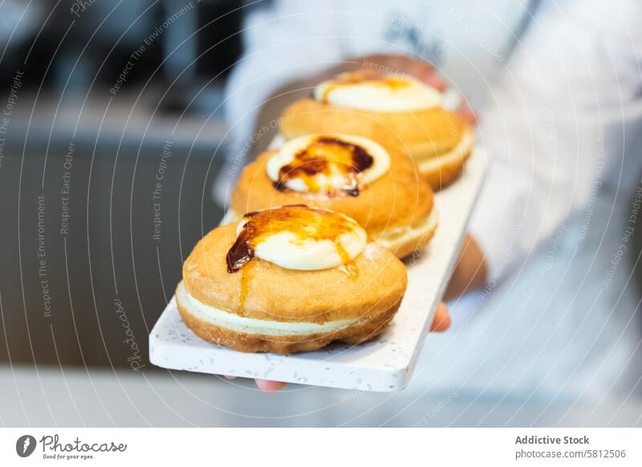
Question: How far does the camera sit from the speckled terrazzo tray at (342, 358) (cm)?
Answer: The speckled terrazzo tray at (342, 358) sits about 55.8 centimetres away.

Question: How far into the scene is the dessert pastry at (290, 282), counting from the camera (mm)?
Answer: 549 millimetres.

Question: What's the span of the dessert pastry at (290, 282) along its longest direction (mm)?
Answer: Estimated 101 millimetres.

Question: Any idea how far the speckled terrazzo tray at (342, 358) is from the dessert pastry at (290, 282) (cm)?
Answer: The distance is about 4.2 centimetres.

